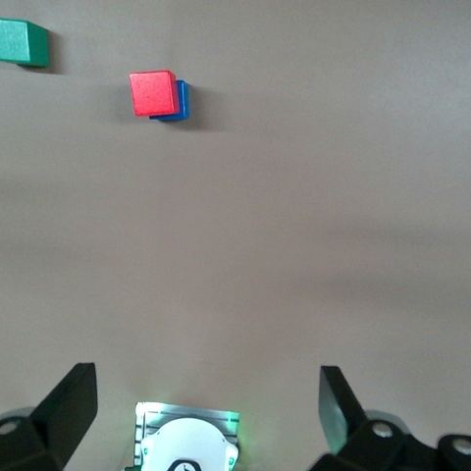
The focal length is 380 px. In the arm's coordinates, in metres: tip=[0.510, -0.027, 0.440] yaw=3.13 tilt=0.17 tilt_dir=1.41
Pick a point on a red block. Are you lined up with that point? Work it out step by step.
Red block: pixel (154, 93)
Spot straight below the gripper: (234, 195)
Offset right in the image: about -0.074 m
Offset up in the image: about 0.134 m
Image right, in the arm's axes = (cos(yaw), sin(yaw)) = (cos(3.13), sin(3.13)) = (-1.000, 0.012)
Image up, in the arm's axes = (-sin(yaw), cos(yaw)) = (-0.012, -1.000)
Move = offset right * image right + offset up * image up = -0.074 * (-1.000, 0.012) + 0.134 * (-0.012, -1.000) = (0.072, -0.135) m
Goal = tip + move = (0.510, -0.027) + (0.072, -0.135) = (0.582, -0.162) m
Length of the move = sqrt(0.072^2 + (-0.135)^2) = 0.153 m
Lined up (within 0.02 m)? 0.153 >= 0.02, so no
